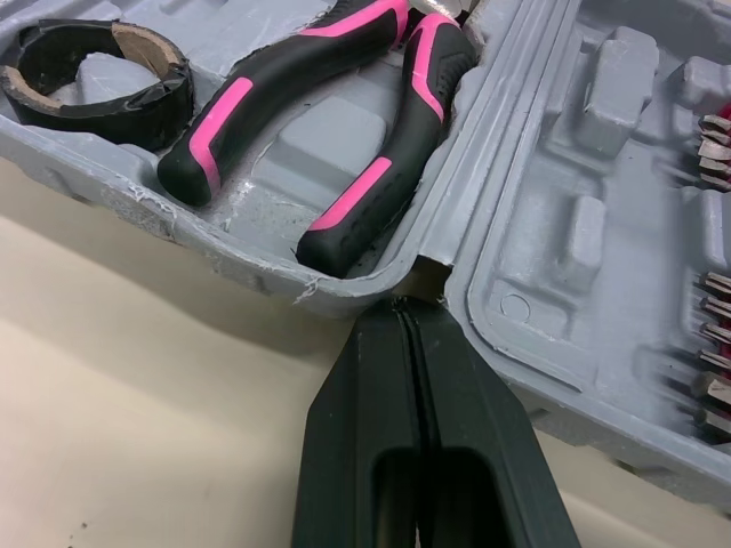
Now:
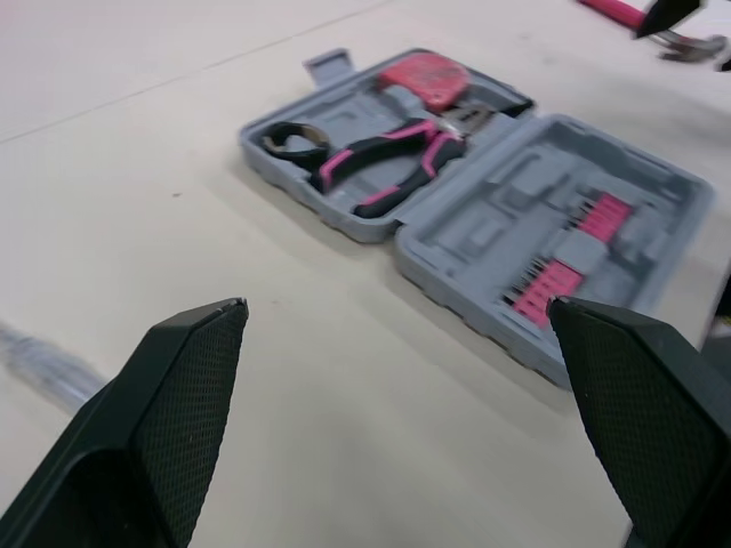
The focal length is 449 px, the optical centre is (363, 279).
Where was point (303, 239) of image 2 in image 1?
[185, 346]
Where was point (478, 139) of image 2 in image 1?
[487, 21]
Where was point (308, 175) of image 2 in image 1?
[153, 162]
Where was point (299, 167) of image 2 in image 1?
[124, 145]
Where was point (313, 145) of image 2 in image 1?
[148, 76]
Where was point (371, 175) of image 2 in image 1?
[305, 132]
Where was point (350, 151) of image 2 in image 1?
[244, 81]
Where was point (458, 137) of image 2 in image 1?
[454, 21]
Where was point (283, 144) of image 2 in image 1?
[71, 81]
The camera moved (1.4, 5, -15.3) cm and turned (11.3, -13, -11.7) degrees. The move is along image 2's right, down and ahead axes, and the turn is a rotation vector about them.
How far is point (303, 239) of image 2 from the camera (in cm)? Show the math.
Match in image 1: (185, 346)
Lens distortion: small
With the camera's turn undone = (185, 346) rotated by (-11.3, 13, 11.7) degrees = (271, 405)
Disparity in y = 405 - 239 = 166 px
Pixels from centre = 405 - 279 = 126 px
Depth = (focal length × move down - pixels from centre × move ahead) / disparity = (449 × 5 - 126 × (-15.3)) / 166 = (2245 - (-1927.8)) / 166 = 4172.8 / 166 = 25.1 cm
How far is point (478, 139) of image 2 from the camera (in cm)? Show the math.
Match in image 1: (487, 21)
Lens distortion: small
With the camera's turn undone = (487, 21) rotated by (-11.3, 13, 11.7) degrees = (633, 148)
Disparity in x = 633 - 478 = 155 px
Pixels from centre = 633 - 363 = 270 px
Depth = (focal length × move right - pixels from centre × move ahead) / disparity = (449 × 1.4 - 270 × (-15.3)) / 155 = (628.6 - (-4131)) / 155 = 4759.6 / 155 = 30.7 cm
